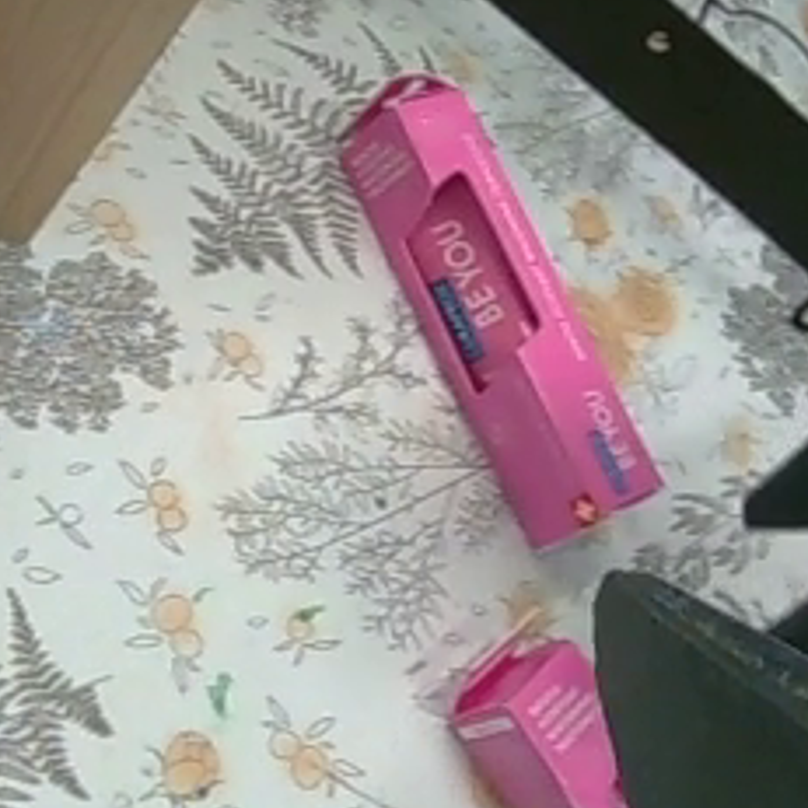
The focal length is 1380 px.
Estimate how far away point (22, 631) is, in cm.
38.2
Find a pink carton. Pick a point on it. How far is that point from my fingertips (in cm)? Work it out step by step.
Where the fingertips would meet: pixel (190, 598), depth ≈ 14.9 cm
Pink carton: pixel (515, 351), depth ≈ 45.5 cm
Ahead = object depth - fingertip depth = 45.5 - 14.9 = 30.6 cm
Right of the fingertips ≈ 10.5 cm
Down from the fingertips ≈ -4.5 cm
Distance = √(ahead² + right² + down²) = √(30.6² + 10.5² + (-4.5)²) = 32.7 cm
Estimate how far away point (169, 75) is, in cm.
47.7
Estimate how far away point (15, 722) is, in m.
0.37
